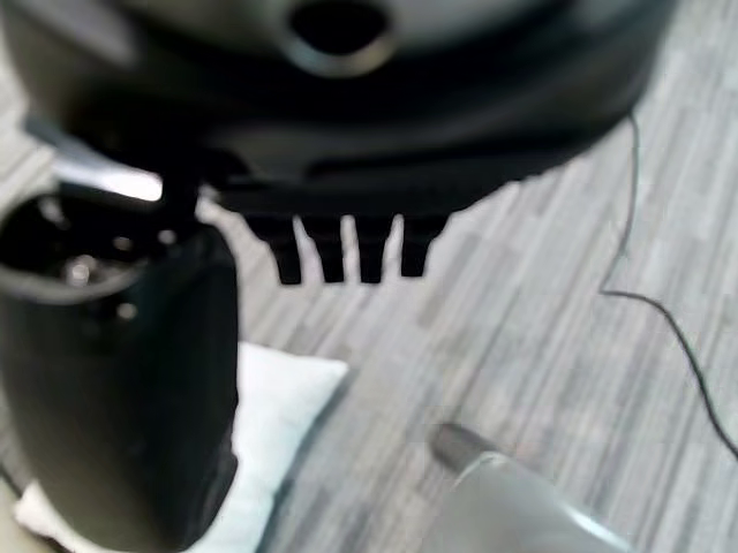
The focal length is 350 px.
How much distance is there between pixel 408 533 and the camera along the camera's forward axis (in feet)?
1.738

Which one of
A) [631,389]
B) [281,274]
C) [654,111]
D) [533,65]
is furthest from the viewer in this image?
[654,111]

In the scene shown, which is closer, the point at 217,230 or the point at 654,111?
the point at 217,230

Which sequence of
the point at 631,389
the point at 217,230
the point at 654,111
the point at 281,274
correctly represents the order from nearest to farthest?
the point at 217,230
the point at 281,274
the point at 631,389
the point at 654,111

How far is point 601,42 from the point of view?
0.051 m

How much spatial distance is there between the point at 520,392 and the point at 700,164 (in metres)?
0.567

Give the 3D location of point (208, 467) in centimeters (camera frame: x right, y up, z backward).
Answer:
(-3.7, -4.1, -8.0)

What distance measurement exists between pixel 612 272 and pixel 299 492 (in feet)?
2.159

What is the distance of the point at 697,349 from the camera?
1.762ft

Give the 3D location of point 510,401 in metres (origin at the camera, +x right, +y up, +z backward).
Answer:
(0.234, -0.187, -0.574)

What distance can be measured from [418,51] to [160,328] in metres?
0.061

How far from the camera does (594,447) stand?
519mm

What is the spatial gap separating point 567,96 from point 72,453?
0.337 feet

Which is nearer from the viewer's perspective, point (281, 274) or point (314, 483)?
point (281, 274)

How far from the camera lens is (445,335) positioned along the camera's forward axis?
2.120 feet

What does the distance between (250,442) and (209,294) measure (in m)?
0.527

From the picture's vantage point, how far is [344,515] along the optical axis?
56.0 centimetres

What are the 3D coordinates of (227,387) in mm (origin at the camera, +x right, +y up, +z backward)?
(-32, -23, -80)

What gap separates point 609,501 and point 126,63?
0.665 m

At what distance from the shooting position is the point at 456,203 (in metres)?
0.074

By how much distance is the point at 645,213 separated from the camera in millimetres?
647

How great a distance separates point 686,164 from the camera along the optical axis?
66.6 centimetres

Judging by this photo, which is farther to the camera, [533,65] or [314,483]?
[314,483]
